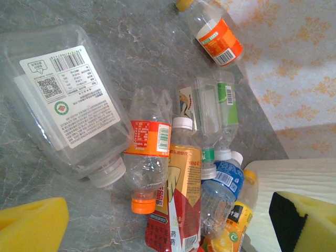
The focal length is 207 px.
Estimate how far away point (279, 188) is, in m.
0.402
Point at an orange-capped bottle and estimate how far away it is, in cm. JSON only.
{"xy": [149, 158], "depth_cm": 24.4}
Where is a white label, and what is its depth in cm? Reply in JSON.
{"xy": [68, 105], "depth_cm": 19.1}
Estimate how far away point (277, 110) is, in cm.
57.1
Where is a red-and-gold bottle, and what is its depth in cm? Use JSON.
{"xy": [181, 211], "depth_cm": 25.7}
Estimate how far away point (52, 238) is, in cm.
8.7
